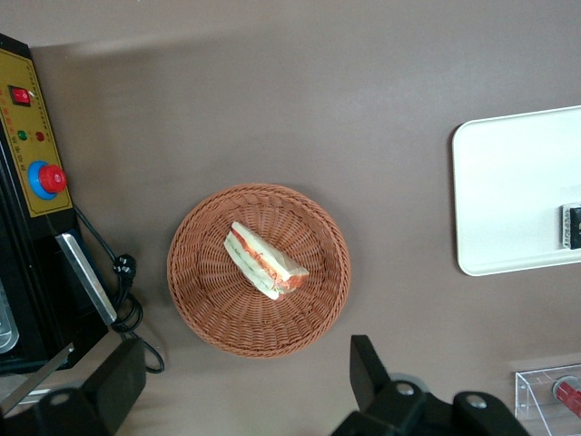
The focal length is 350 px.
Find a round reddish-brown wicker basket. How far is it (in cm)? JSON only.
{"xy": [209, 309], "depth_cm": 60.7}
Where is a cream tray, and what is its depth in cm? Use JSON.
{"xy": [508, 200], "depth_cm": 59.6}
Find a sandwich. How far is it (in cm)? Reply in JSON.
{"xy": [263, 263], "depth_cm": 50.8}
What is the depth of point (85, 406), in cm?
9.8
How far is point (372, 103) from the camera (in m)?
0.564
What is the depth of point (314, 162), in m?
0.581
